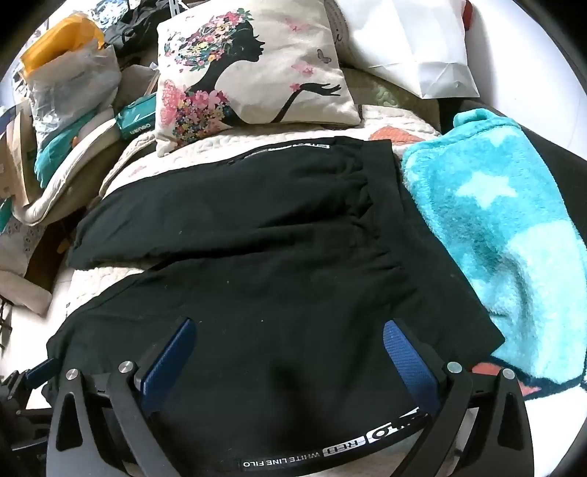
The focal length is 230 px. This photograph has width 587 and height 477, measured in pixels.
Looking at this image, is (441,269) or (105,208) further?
(105,208)

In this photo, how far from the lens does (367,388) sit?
0.451 feet

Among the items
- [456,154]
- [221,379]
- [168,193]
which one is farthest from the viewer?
[168,193]

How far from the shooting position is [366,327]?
0.527 feet

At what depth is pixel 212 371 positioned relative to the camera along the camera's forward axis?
0.154 metres

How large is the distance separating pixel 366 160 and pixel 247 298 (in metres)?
0.195

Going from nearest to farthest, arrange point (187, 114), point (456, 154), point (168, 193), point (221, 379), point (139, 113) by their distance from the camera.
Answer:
point (221, 379) < point (456, 154) < point (168, 193) < point (187, 114) < point (139, 113)

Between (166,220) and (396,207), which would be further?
(166,220)

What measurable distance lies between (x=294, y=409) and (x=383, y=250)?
153mm

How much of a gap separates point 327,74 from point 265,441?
458 millimetres

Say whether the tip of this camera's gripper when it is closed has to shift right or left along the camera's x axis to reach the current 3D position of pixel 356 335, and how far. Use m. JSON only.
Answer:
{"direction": "right", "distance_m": 0.049}

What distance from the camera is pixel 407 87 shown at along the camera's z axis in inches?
11.51

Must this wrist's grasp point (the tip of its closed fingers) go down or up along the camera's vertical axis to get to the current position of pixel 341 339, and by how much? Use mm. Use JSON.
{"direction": "down", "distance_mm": 29}

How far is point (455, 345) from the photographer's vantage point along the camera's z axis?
0.421 ft

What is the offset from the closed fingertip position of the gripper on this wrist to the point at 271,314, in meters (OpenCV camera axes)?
(-0.016, 0.012, 0.046)

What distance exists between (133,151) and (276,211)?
0.414 metres

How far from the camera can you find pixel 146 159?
36.8 centimetres

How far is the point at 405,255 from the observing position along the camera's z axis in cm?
18.2

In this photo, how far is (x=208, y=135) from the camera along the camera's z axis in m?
0.343

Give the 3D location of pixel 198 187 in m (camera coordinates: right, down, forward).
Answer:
(-0.117, -0.083, 0.262)

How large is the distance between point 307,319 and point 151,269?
0.164 m

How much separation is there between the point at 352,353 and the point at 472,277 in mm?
121

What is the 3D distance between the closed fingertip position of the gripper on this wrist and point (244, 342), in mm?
62

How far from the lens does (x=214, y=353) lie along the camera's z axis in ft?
0.531

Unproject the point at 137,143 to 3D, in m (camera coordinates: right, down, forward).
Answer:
(-0.340, -0.244, 0.374)

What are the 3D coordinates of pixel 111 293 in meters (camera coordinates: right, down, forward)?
(-0.197, 0.045, 0.189)

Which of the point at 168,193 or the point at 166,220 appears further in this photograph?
the point at 168,193
